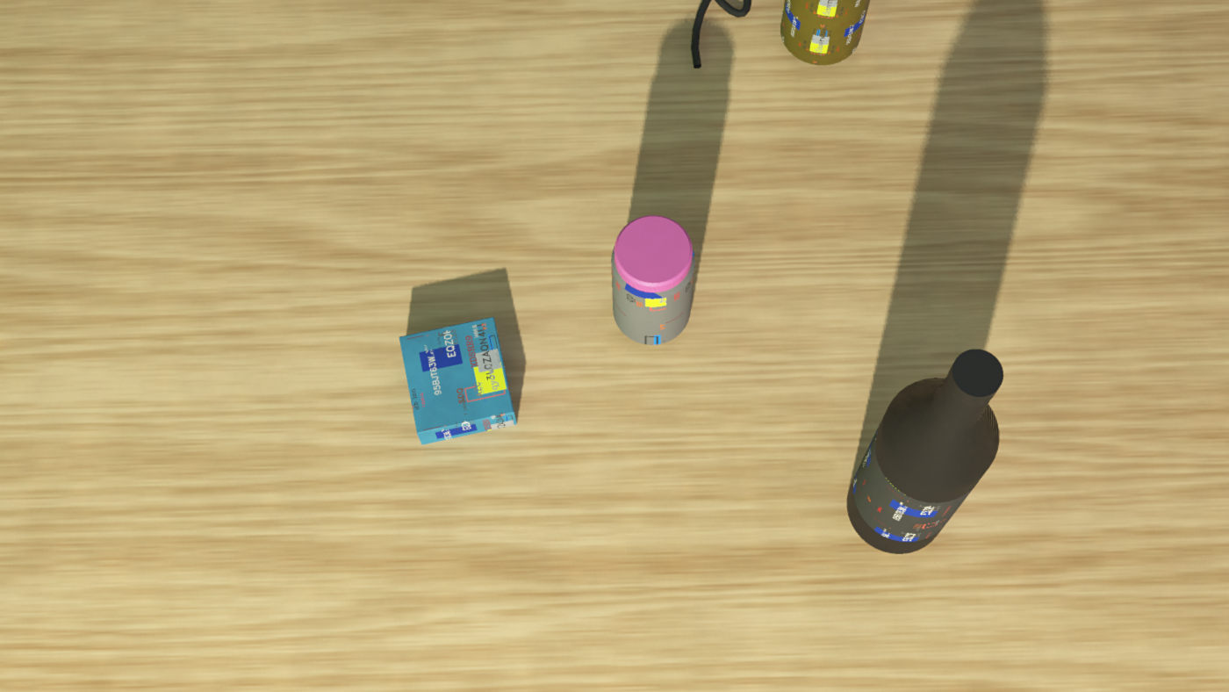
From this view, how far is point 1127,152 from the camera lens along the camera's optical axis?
128.6 cm

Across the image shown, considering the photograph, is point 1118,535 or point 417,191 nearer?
point 1118,535

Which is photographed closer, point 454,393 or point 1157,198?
point 454,393

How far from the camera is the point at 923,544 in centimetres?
114.9

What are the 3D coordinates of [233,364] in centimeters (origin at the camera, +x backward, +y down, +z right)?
(-122.9, 1.4, -30.4)

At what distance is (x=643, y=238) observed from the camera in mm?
1131

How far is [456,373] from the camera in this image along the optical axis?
3.909 ft

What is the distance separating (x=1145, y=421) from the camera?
1.203 metres

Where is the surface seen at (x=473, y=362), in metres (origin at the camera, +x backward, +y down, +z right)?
(-1.195, 0.013, -0.109)

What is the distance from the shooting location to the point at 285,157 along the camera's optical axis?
4.247 ft

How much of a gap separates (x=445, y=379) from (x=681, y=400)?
0.610 feet

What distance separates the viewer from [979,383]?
897 millimetres

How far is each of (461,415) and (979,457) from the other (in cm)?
40.3

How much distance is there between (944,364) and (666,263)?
10.06 inches

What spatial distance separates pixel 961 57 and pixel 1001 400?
12.26 inches

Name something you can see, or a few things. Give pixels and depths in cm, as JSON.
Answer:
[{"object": "bottle", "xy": [927, 456], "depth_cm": 97.7}, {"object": "jar", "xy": [652, 279], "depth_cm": 111.9}]

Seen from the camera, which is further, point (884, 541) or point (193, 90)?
point (193, 90)

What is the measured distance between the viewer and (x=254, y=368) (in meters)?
1.228
